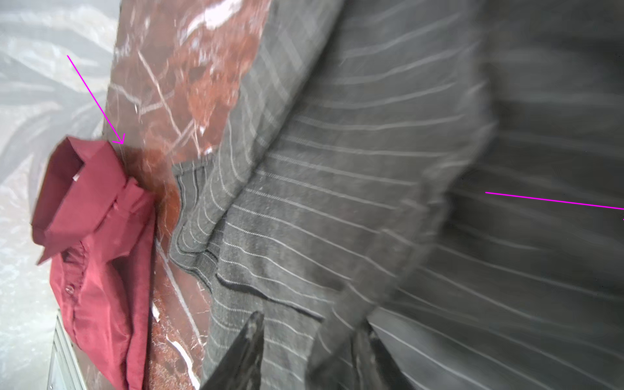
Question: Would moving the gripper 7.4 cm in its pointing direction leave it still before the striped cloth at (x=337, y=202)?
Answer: No.

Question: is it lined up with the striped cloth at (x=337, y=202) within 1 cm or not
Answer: No.

